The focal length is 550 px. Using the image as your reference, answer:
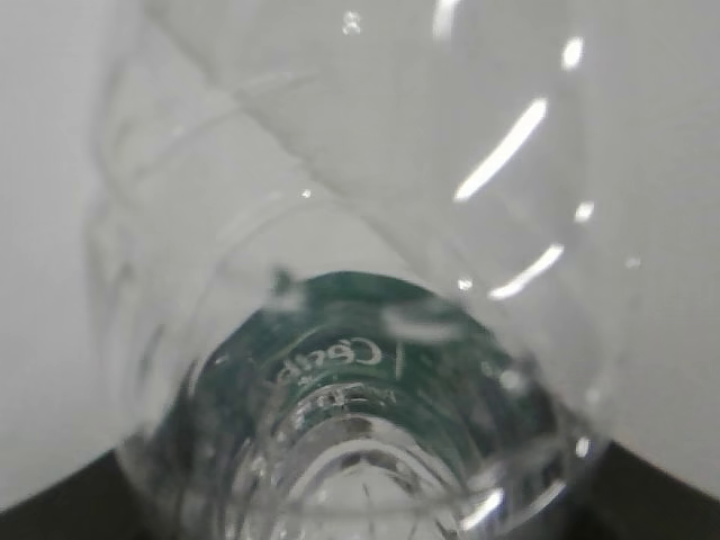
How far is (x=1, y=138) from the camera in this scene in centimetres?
31.8

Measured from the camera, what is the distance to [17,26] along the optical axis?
0.350m

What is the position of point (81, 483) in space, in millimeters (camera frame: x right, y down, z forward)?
(-35, 29, 70)

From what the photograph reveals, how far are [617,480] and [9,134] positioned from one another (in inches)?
14.08

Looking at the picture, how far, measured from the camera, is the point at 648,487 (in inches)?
2.72

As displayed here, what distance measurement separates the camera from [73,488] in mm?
69

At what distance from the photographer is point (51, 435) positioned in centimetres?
26.9

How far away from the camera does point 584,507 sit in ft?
0.215

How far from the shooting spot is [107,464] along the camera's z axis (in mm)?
75

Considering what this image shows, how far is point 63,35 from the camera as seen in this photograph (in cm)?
36.2

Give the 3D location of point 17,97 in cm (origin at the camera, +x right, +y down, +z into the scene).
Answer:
(-20.6, -9.1, 33.2)

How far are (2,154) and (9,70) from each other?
0.059 meters

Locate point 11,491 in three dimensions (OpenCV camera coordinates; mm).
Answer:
(-156, 107, 246)

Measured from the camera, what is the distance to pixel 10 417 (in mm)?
263
